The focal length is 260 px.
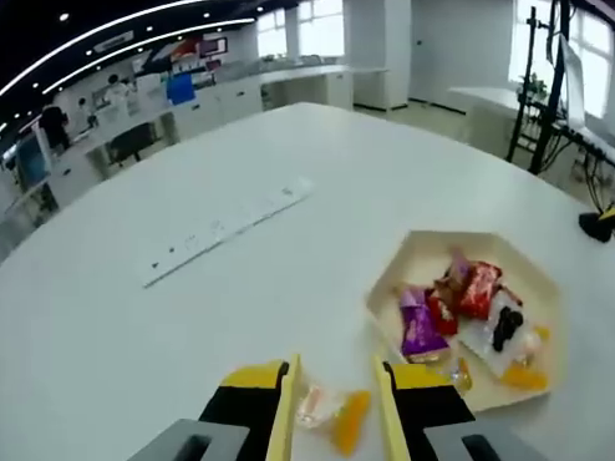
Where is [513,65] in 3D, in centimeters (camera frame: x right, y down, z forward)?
(300.9, -264.4, 248.1)

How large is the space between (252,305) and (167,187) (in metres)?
0.393

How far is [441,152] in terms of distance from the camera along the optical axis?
0.529 meters

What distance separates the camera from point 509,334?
16.6cm

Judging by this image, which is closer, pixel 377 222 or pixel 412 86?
pixel 377 222

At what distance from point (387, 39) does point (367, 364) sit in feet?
14.025

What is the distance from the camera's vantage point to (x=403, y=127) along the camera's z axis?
26.71 inches

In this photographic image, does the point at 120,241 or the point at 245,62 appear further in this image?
the point at 245,62

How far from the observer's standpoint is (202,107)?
1867 millimetres

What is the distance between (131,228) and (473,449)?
1.708 ft

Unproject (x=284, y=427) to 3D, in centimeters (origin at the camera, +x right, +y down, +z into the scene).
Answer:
(-0.8, 5.6, 6.0)

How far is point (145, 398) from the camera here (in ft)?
0.583

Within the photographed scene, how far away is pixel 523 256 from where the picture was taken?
0.726ft

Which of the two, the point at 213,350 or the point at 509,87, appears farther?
the point at 509,87

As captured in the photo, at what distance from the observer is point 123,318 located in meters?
0.254

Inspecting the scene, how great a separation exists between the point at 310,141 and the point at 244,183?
228 millimetres

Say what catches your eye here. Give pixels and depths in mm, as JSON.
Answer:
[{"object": "long pale strip", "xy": [227, 232], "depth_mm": 358}, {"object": "hexagonal paper tray", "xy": [385, 285], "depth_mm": 232}]

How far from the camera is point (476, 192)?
0.390 meters
